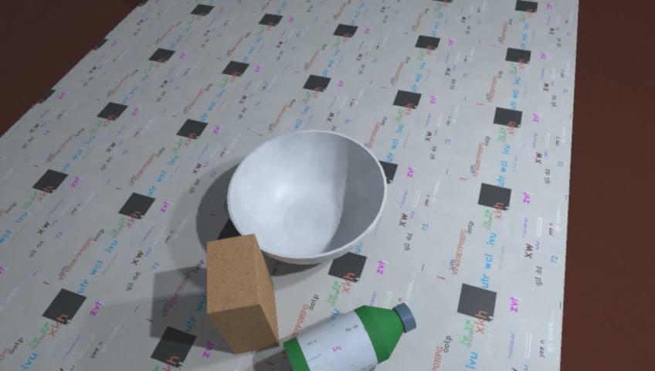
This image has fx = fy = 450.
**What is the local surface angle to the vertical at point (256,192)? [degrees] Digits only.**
33

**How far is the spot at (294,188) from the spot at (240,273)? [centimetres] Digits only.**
22.0

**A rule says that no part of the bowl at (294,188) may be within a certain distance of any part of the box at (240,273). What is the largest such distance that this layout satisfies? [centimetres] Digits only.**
0.5

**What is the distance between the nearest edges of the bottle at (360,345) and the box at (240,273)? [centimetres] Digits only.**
1.3

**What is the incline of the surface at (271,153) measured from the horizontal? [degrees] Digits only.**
72

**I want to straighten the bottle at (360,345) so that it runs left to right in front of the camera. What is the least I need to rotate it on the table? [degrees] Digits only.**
24

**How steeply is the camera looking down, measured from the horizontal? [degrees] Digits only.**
52

